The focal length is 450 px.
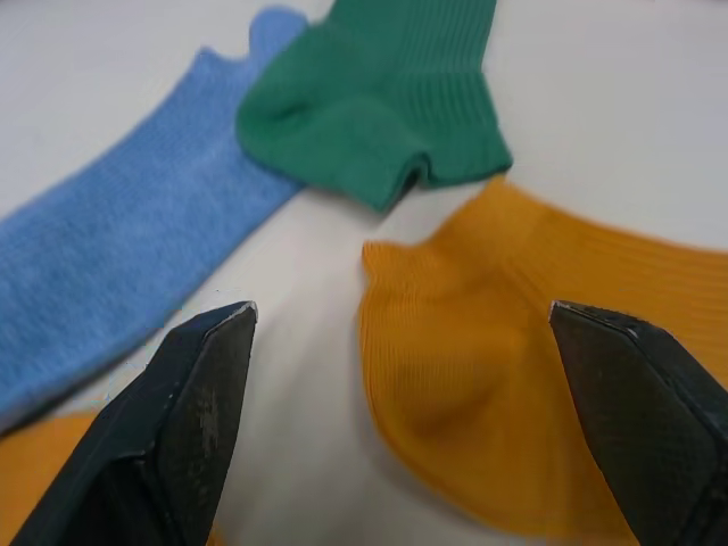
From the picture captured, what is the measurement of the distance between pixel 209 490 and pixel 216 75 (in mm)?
179

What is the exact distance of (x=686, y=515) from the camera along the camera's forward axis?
6.1 centimetres

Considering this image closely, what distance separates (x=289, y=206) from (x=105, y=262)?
2.35 inches

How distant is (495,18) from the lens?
0.730ft

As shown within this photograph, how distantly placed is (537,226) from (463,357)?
0.160 ft

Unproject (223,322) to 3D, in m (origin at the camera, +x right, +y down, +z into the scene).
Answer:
(-0.026, 0.009, 0.082)

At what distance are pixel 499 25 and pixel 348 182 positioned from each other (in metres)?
0.140

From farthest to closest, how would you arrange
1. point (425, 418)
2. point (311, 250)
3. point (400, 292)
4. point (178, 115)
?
point (178, 115)
point (311, 250)
point (400, 292)
point (425, 418)

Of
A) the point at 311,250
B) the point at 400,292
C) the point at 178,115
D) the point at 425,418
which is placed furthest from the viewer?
the point at 178,115

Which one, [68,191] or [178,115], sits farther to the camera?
[178,115]

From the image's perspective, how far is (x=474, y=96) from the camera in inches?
6.59

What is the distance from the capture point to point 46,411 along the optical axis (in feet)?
0.365

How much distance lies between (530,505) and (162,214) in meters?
0.134

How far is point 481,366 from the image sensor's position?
4.10 inches

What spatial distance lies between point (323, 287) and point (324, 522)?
61 mm

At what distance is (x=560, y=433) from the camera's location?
0.097 m

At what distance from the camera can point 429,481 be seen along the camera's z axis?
9.6 cm

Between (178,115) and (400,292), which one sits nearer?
(400,292)

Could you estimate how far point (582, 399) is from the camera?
0.287 ft

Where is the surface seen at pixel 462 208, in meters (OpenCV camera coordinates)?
(0.030, -0.019, 0.136)

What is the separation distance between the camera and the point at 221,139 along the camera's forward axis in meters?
0.170

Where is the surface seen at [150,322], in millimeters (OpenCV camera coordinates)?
(-60, 15, 126)

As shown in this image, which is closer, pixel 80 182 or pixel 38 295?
pixel 38 295
